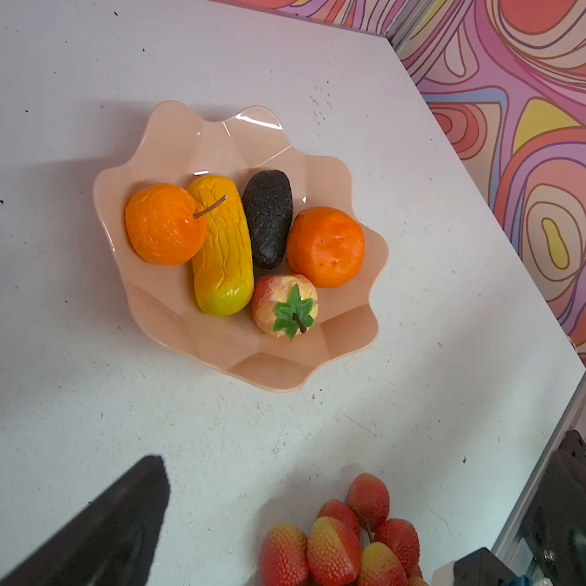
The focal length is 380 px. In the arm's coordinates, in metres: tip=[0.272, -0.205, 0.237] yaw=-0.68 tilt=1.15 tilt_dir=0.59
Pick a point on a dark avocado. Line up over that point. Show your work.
Dark avocado: at (268, 193)
Where the gripper would land: (155, 517)
Offset right in the picture ≈ 0.029 m
Offset up in the picture ≈ 0.247 m
Picture right, in the arm's axes = (cos(yaw), sin(yaw)) = (cos(-0.68), sin(-0.68)) = (0.778, -0.629)
Picture up, in the arm's axes = (-sin(yaw), cos(yaw)) = (0.629, 0.778)
Move = offset right · picture right + offset up · picture up = 0.029 · (0.778, -0.629) + 0.247 · (0.629, 0.778) = (0.178, 0.174) m
Goal = tip + move = (0.272, -0.205) + (0.178, 0.174) = (0.450, -0.031) m
Distance to move = √(0.178² + 0.174²) = 0.249 m
Lined up before moving (within 0.02 m)? 0.249 ≥ 0.02, so no
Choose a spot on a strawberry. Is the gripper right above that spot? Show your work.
Strawberry: at (283, 558)
Where the gripper would land: (155, 517)
Offset right in the picture ≈ 0.082 m
Offset up in the picture ≈ -0.022 m
Picture right, in the arm's axes = (cos(yaw), sin(yaw)) = (cos(-0.68), sin(-0.68)) = (0.778, -0.629)
Picture up, in the arm's axes = (-sin(yaw), cos(yaw)) = (0.629, 0.778)
Move = offset right · picture right + offset up · picture up = 0.082 · (0.778, -0.629) + (-0.022) · (0.629, 0.778) = (0.050, -0.069) m
Goal = tip + move = (0.272, -0.205) + (0.050, -0.069) = (0.322, -0.274) m
Distance to move = √(0.050² + (-0.069)²) = 0.085 m
Lined up (within 0.02 m)? 0.085 ≥ 0.02, so no
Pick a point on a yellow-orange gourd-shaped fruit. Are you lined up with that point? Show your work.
Yellow-orange gourd-shaped fruit: at (223, 259)
Where the gripper would land: (155, 517)
Offset right in the picture ≈ 0.000 m
Offset up in the picture ≈ 0.165 m
Picture right, in the arm's axes = (cos(yaw), sin(yaw)) = (cos(-0.68), sin(-0.68)) = (0.778, -0.629)
Picture up, in the arm's axes = (-sin(yaw), cos(yaw)) = (0.629, 0.778)
Move = offset right · picture right + offset up · picture up = 0.000 · (0.778, -0.629) + 0.165 · (0.629, 0.778) = (0.104, 0.128) m
Goal = tip + move = (0.272, -0.205) + (0.104, 0.128) = (0.376, -0.077) m
Distance to move = √(0.104² + 0.128²) = 0.165 m
Lined up (within 0.02 m)? 0.165 ≥ 0.02, so no
